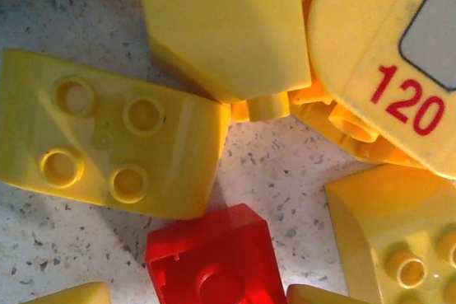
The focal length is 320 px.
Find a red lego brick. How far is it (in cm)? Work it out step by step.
Pixel: (211, 264)
Edges: (159, 299), (276, 261)
Apparent span = √((276 - 159)² + (299 - 261)²) = 123 px
Actual span ≈ 3.1 cm
Depth = focal length · actual span / apparent span = 320 · 3.1 / 123 = 8.1 cm
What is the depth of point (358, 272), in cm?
10.1
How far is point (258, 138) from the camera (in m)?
0.10
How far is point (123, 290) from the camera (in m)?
0.10
